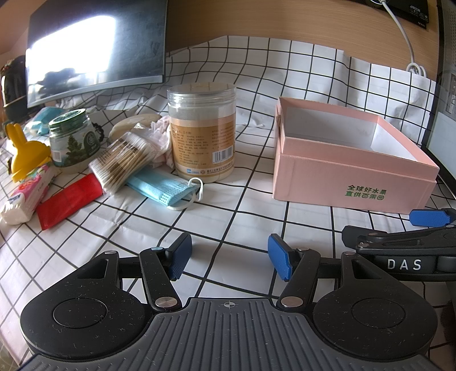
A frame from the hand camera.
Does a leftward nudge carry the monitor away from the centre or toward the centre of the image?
away from the centre

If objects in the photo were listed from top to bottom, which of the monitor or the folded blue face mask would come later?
the folded blue face mask

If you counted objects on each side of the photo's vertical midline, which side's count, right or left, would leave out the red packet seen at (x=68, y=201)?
right

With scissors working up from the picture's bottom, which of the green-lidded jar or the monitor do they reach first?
the green-lidded jar

